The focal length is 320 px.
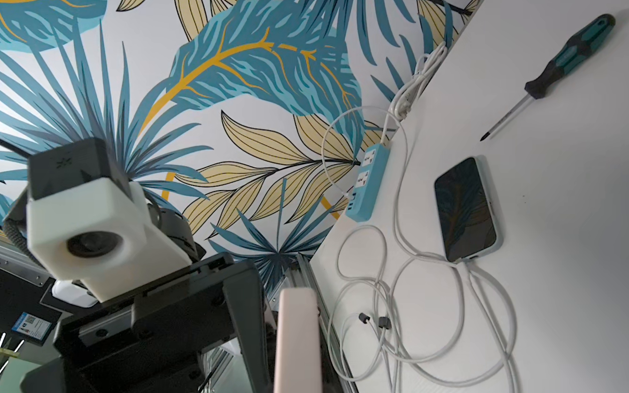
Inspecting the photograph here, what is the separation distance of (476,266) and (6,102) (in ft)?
2.783

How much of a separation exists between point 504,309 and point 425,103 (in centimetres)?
43.3

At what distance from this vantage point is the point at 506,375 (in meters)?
0.323

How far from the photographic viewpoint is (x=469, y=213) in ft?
1.458

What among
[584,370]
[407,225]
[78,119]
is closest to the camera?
[584,370]

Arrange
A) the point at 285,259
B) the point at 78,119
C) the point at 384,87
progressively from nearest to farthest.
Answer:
the point at 78,119, the point at 384,87, the point at 285,259

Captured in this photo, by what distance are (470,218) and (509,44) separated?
0.970 feet

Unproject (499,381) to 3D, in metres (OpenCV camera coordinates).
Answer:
(0.191, 0.179, 0.326)

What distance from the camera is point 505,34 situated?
56.8 centimetres

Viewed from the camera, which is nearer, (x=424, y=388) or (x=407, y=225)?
(x=424, y=388)

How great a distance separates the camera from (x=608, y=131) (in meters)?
0.360

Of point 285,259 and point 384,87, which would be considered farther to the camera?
point 285,259

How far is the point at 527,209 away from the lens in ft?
1.280

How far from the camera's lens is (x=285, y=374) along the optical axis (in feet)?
0.263

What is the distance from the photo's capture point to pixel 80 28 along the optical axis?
0.573 m

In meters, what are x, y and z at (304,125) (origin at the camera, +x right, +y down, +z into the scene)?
(-0.025, -0.149, 0.741)

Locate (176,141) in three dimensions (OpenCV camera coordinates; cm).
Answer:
(-30.0, -11.0, 67.8)

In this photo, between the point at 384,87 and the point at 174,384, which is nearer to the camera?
the point at 174,384

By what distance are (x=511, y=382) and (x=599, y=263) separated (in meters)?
0.134

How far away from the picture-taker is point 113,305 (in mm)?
156

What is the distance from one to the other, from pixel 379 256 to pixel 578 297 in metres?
0.294

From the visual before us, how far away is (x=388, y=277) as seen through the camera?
0.528 meters

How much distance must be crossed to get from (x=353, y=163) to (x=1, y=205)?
2.586 ft
